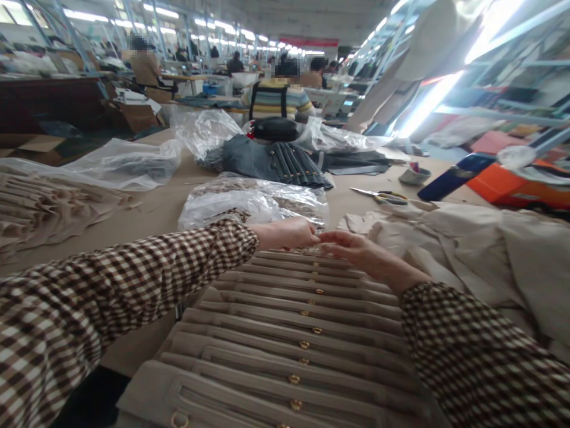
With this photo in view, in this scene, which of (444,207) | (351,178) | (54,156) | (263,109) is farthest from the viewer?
(54,156)

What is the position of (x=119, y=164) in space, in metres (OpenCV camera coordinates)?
(-0.522, -0.213, 0.519)

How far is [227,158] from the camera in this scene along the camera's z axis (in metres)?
0.593

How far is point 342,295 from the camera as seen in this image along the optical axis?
324 millimetres

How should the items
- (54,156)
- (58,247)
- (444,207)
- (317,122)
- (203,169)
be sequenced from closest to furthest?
(58,247)
(444,207)
(203,169)
(317,122)
(54,156)

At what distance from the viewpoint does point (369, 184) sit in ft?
2.455

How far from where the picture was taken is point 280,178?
593 mm

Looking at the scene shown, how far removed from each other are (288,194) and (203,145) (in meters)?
0.362

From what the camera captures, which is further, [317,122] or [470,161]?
[317,122]

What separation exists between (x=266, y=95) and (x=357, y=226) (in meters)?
1.324

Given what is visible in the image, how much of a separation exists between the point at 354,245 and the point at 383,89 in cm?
96.1

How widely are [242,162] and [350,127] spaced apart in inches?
26.70

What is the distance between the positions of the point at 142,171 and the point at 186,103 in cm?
157.7

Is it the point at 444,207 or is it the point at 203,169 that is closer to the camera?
the point at 444,207

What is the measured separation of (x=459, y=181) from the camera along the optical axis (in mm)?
645

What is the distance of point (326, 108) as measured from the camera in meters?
1.576

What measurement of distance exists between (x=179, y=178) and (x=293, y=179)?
364mm

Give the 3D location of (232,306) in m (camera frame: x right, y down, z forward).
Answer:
(-0.079, 0.184, 0.268)

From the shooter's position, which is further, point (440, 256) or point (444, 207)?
point (444, 207)

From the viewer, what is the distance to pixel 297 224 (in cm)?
28.9

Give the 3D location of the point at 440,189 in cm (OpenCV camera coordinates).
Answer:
(48.3, -10.4, 68.1)

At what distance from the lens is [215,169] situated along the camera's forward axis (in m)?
0.624

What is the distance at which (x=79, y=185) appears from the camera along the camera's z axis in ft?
1.403
